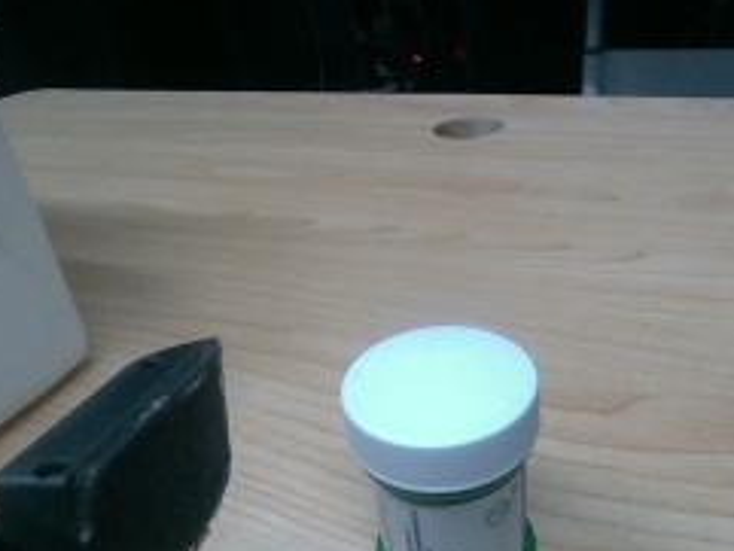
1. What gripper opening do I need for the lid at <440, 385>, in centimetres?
3.7 cm
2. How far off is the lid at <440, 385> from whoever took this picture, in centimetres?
13.3 cm
